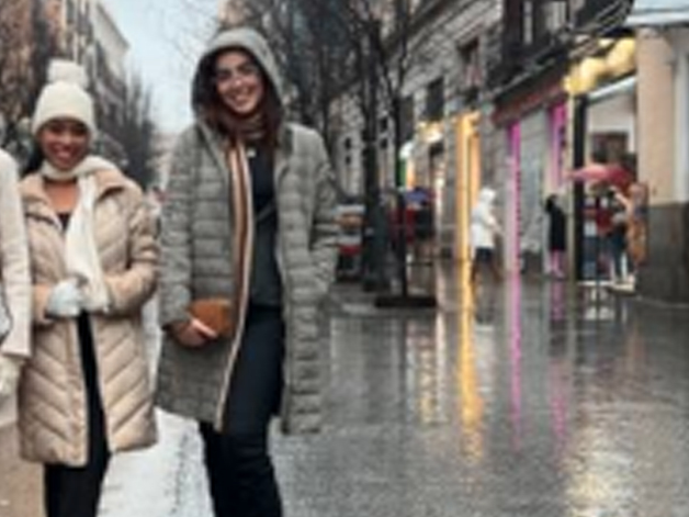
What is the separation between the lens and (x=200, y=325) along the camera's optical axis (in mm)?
3897

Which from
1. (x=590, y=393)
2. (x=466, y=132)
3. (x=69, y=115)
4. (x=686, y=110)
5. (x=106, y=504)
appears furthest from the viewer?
(x=466, y=132)

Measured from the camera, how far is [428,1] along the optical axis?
1374 inches

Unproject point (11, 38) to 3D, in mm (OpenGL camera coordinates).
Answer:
(-8462, 5616, -33685)

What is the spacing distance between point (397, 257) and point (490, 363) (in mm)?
7497

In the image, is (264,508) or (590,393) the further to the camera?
(590,393)

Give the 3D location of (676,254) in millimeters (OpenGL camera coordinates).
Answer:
(4392, 48, -18801)

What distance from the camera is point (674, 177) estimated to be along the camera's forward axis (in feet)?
61.8

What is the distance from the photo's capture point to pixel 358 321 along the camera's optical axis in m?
16.9

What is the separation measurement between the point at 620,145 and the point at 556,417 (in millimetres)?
13877

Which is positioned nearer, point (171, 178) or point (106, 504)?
point (171, 178)

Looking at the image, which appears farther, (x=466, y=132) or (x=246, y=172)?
(x=466, y=132)

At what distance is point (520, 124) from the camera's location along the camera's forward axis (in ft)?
93.6

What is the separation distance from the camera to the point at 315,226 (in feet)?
13.5

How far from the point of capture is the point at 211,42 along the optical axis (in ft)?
13.8

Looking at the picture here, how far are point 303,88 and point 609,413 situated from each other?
19.9 m

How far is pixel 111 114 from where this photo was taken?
201 ft

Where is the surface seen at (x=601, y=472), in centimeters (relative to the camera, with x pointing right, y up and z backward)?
(128, -108, -699)

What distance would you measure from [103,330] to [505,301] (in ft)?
55.1

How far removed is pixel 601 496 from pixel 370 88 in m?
15.5

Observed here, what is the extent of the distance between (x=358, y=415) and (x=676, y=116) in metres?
11.0

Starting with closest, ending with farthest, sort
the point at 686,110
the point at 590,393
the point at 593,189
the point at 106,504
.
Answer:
the point at 106,504 → the point at 590,393 → the point at 686,110 → the point at 593,189

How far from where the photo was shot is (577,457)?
744 cm
